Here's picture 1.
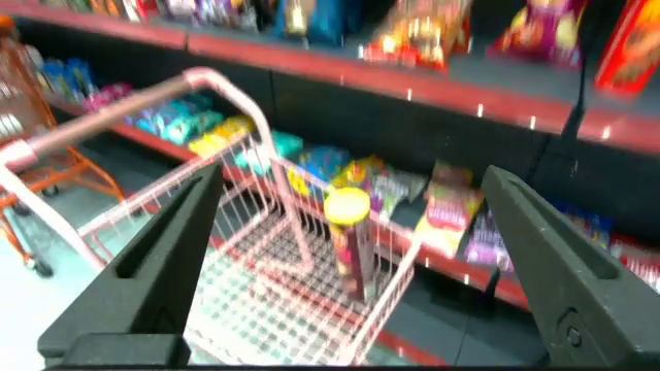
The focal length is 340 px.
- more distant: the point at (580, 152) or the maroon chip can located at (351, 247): point at (580, 152)
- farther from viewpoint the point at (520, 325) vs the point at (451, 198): point at (520, 325)
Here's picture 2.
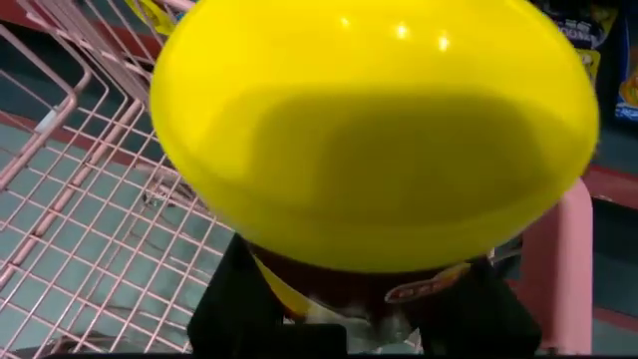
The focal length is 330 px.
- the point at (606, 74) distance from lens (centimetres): 42.4
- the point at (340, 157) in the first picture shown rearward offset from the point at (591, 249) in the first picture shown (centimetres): 99.4
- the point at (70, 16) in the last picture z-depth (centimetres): 24.4
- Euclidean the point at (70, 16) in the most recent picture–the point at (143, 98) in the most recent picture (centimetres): 9.4
